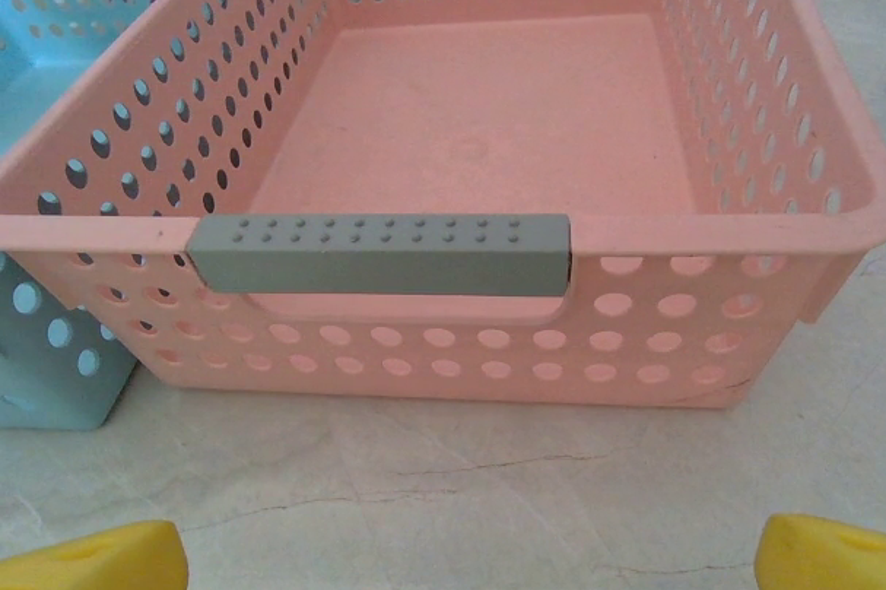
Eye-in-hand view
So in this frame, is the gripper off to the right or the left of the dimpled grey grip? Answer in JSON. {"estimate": "right"}
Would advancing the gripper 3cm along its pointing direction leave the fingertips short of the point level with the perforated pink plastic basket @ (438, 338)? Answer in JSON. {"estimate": true}
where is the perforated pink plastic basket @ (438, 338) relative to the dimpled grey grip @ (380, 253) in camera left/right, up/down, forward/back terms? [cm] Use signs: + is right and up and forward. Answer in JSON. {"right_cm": 1.0, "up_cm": -1.7, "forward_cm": 3.6}
